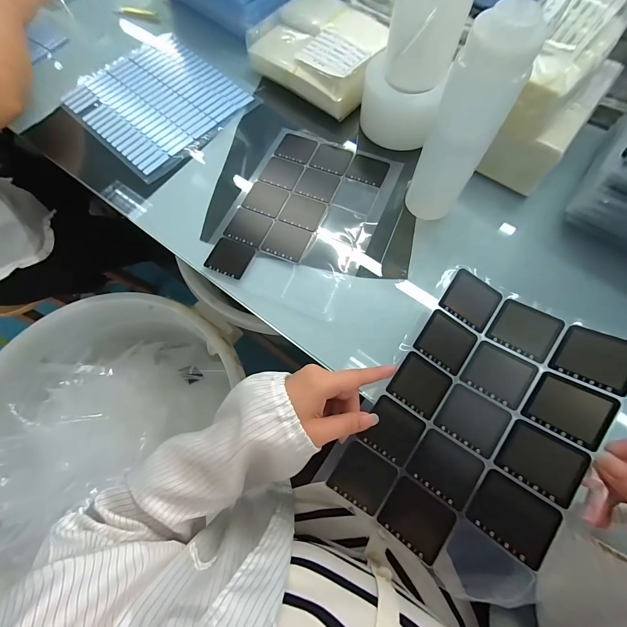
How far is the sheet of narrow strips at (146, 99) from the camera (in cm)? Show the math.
Endpoints: (105, 64), (200, 150)
Actual size ≈ 21.9 cm
Size in the image = √((200 - 105)² + (150 - 64)²) = 128 px
Focal length ≈ 300 px
Distance from the camera = focal length × actual size / size in the image = 300 × 21.9 / 128 = 51.3 cm
